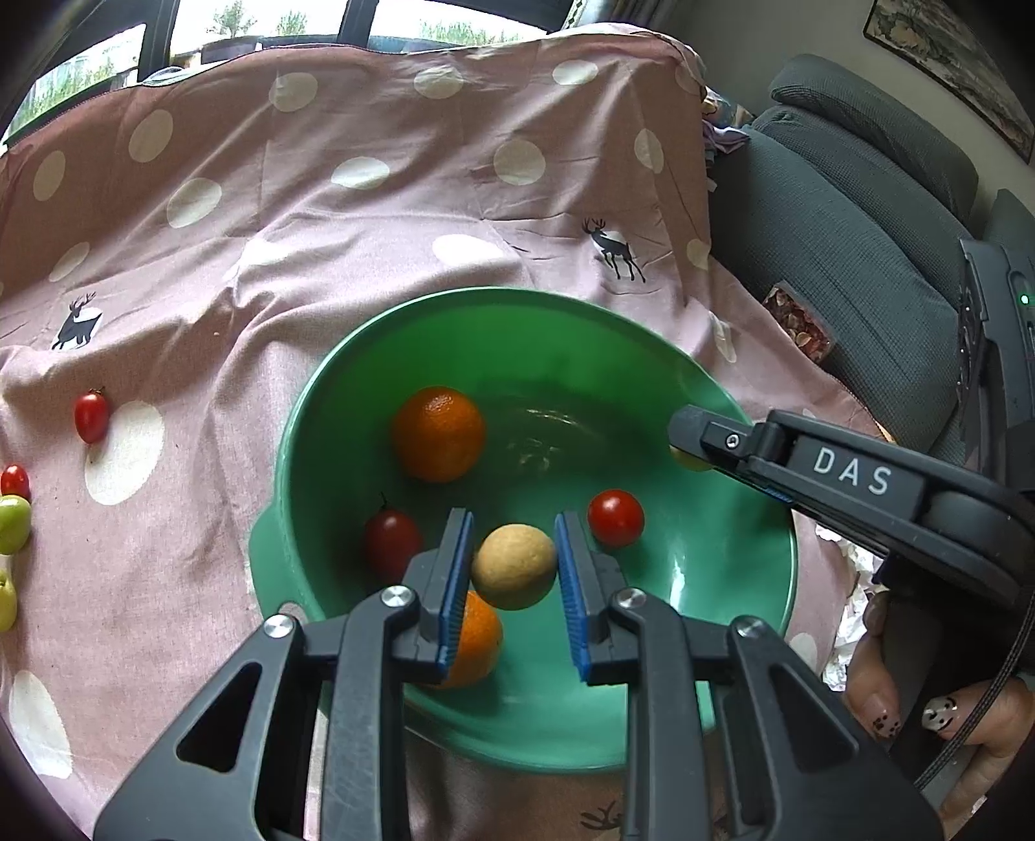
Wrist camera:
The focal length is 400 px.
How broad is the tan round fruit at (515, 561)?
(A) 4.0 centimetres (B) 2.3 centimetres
(B) 2.3 centimetres
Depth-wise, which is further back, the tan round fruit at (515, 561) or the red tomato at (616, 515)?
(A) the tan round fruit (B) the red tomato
(B) the red tomato
